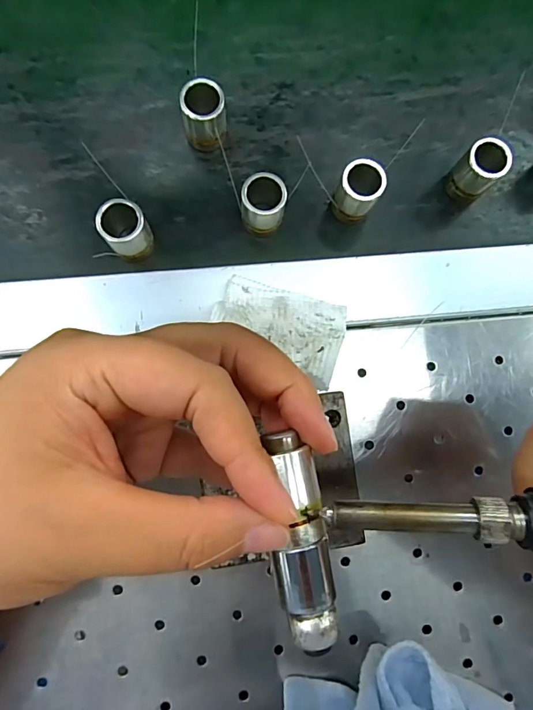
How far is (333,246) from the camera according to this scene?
0.834ft

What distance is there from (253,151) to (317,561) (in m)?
0.221

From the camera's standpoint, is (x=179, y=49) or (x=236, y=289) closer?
(x=236, y=289)

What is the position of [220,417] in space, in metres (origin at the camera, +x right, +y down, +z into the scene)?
(-0.013, 0.018, 0.123)

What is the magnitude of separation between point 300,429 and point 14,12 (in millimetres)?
302

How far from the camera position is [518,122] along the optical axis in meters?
0.271

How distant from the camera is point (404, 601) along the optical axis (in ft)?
0.783

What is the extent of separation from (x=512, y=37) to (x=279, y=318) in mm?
236

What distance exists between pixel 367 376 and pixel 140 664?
632 millimetres

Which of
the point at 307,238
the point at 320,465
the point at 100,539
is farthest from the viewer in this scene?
the point at 307,238

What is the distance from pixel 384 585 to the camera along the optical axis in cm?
24.2

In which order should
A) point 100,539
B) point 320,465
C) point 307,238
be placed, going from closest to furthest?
1. point 100,539
2. point 320,465
3. point 307,238

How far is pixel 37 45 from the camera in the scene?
0.256 metres

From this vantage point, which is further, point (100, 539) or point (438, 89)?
point (438, 89)

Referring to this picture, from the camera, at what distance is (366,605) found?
0.240 metres

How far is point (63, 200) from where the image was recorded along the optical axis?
250mm

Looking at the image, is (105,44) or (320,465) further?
(105,44)

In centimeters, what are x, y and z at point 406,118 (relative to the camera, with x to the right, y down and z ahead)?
(8.5, -14.3, 26.4)

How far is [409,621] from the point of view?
0.235 metres

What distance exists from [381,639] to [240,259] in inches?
8.74

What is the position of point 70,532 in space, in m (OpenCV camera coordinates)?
(-0.051, 0.046, 0.114)

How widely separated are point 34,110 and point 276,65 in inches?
5.70

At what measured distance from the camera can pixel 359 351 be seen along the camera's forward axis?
0.788 metres
